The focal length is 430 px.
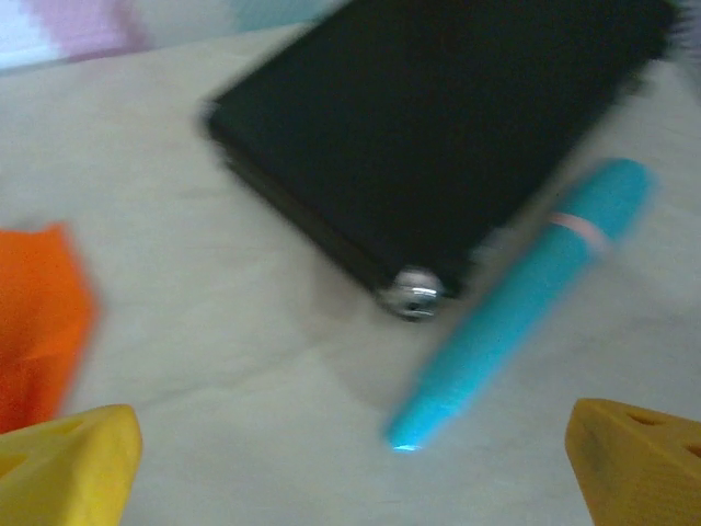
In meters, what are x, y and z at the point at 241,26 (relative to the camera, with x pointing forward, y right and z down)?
(0.422, -0.103, -0.235)

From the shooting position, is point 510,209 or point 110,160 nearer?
point 510,209

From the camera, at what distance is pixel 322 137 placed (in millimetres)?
270

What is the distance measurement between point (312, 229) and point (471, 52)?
6.55 inches

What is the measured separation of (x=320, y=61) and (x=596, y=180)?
201mm

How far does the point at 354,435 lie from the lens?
25.6cm

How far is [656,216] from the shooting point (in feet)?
0.995

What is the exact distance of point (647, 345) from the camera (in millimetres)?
268

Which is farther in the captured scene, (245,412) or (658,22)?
(658,22)

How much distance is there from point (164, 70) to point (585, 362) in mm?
422

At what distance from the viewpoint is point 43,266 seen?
0.313 meters

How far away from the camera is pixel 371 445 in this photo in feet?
0.831

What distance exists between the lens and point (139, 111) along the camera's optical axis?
0.379m

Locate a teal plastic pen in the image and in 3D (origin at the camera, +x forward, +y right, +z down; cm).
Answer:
[515, 317], at (24.5, 9.7, 3.0)

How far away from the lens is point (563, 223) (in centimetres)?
26.3

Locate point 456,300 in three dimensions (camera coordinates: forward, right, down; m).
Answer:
(0.287, 0.074, 0.024)

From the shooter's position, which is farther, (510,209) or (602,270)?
(602,270)

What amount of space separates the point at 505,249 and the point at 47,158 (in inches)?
14.84
